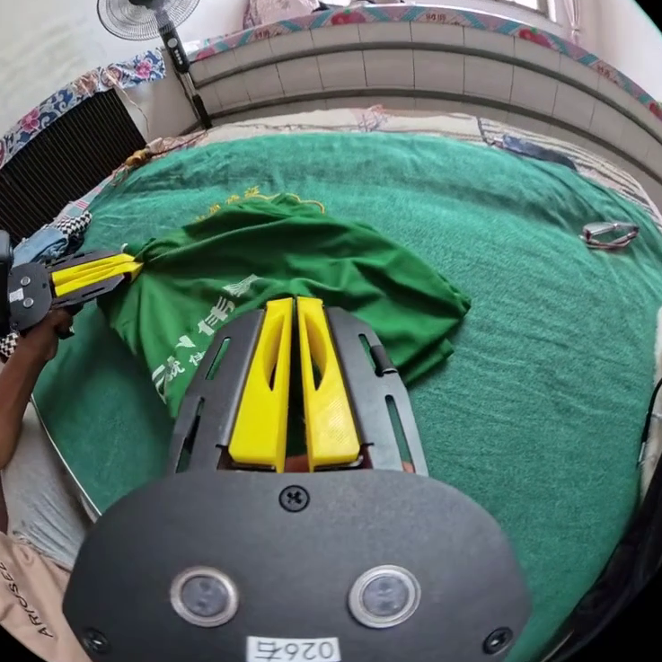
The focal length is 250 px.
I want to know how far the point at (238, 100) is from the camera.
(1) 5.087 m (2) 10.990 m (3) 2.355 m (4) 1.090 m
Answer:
4
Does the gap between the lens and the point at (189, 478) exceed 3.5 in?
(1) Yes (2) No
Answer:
2
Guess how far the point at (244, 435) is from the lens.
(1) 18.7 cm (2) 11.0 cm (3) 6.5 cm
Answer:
3
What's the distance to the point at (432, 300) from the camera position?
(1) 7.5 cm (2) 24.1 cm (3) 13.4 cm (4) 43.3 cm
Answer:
2
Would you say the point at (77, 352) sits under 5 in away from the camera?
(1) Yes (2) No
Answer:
2
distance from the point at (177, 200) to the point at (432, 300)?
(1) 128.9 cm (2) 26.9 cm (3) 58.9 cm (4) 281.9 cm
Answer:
3
